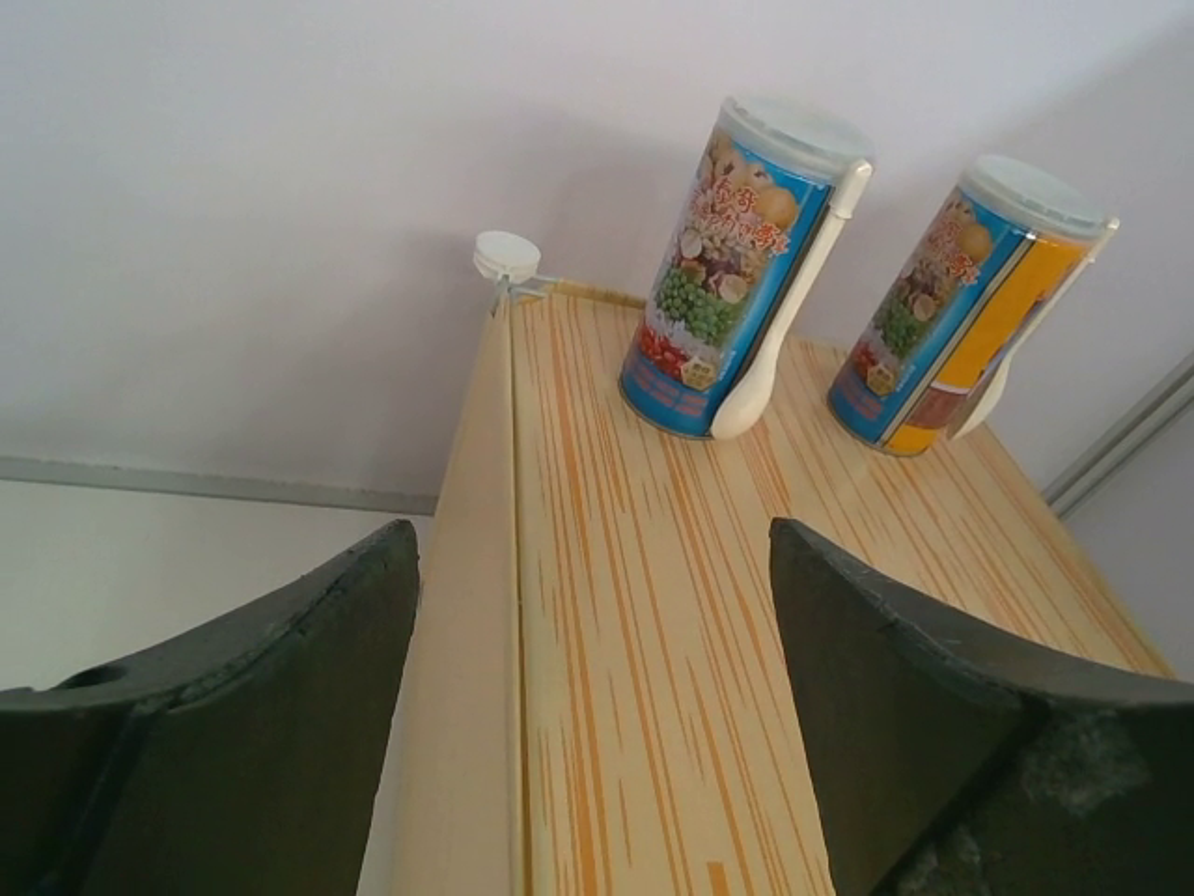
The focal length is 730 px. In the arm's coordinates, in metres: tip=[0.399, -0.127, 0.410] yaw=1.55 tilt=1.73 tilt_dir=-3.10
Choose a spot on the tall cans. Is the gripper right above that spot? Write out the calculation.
Tall cans: pixel (741, 271)
Going straight down, the gripper lands at: (474, 776)
Error right in the picture: about 0.062 m
Error up in the picture: about 0.169 m
Picture right, in the arm's axes = (cos(yaw), sin(yaw)) = (cos(1.55), sin(1.55)) = (0.021, 1.000)
Picture up, in the arm's axes = (-sin(yaw), cos(yaw)) = (-1.000, 0.021)
Move = error right * picture right + error up * picture up = 0.062 * (0.021, 1.000) + 0.169 * (-1.000, 0.021) = (-0.168, 0.066) m
New position = tip + move = (0.399, -0.127) + (-0.168, 0.066) = (0.231, -0.061) m
Distance to move = sqrt((-0.168)^2 + 0.066^2) = 0.180 m
Lined up (within 0.02 m)? 0.180 >= 0.02, so no
